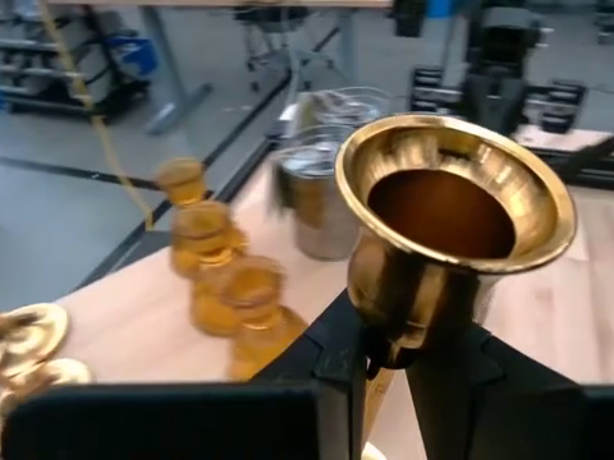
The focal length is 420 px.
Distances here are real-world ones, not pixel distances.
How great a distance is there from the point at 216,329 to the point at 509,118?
34.8 centimetres

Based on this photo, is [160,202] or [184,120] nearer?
[160,202]

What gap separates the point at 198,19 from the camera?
13.868 feet

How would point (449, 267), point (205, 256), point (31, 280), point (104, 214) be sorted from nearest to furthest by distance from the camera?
1. point (449, 267)
2. point (205, 256)
3. point (31, 280)
4. point (104, 214)

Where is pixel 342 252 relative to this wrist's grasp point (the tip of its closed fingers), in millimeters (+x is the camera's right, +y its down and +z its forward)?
(10, -1, 248)

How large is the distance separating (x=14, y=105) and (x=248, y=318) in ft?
11.497

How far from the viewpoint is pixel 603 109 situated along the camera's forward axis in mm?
2415

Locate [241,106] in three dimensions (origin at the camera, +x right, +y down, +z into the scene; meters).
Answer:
(-0.430, -0.822, 2.819)

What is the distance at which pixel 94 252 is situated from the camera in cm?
191.0

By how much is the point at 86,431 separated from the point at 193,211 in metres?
0.276

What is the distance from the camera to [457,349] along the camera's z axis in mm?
68

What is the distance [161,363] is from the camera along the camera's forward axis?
30.9cm

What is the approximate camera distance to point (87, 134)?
8.908ft

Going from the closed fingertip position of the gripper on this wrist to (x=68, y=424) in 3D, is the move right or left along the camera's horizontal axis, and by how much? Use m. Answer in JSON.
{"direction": "left", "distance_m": 0.041}

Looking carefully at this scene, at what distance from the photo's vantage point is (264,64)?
329.3cm

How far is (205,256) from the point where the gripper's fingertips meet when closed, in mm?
208

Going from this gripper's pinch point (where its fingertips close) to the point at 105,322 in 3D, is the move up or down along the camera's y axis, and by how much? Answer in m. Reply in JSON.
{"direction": "down", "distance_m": 0.054}

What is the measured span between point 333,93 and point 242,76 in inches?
117.87

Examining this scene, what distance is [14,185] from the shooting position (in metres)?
2.367

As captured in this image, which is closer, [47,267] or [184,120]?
[47,267]

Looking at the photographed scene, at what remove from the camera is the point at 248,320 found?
244 millimetres

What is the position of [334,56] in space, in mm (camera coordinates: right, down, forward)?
(221, -1353, 3231)

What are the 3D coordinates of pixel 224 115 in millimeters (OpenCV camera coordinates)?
(-523, -737, 2735)

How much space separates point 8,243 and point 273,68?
209.9 cm

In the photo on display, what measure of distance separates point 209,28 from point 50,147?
207.5 centimetres

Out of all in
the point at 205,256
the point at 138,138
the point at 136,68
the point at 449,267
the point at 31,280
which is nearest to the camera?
the point at 449,267

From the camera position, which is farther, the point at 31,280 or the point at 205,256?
the point at 31,280
